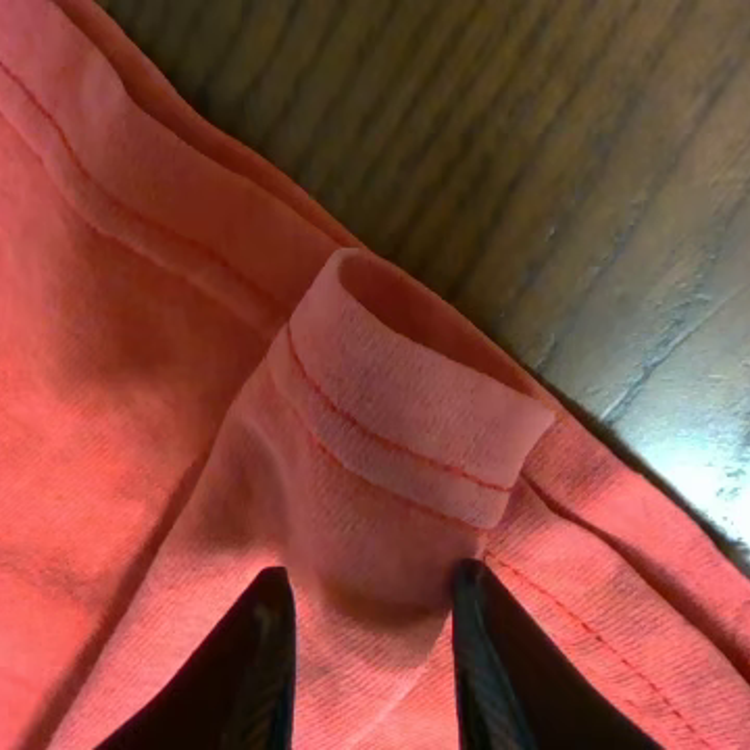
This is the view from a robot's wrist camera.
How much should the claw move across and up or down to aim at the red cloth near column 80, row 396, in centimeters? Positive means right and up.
-4.8, +2.0
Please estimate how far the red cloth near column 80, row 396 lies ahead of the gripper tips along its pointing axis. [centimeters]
2.9
